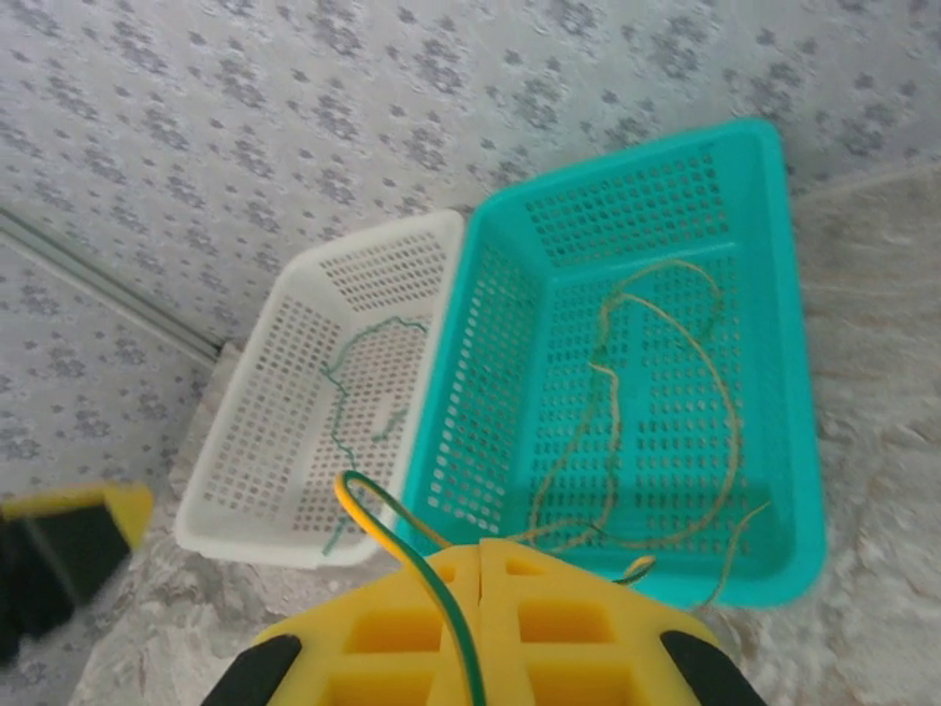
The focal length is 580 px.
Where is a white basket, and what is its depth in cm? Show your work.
Position in the image: (259, 503)
Opposite edges: (264, 562), (400, 221)
Size in pixels = sqrt((400 - 264)**2 + (562 - 221)**2) = 367 px
True size ~ 35.2 cm
Distance = focal length * true size / size in pixels = 580 * 35.2 / 367 = 55.6 cm
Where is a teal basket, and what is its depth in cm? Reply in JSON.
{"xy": [697, 197], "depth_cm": 48.3}
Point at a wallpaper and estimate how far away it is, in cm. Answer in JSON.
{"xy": [197, 138], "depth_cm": 57.0}
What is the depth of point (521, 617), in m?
0.070
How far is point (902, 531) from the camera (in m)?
0.340
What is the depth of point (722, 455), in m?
0.412
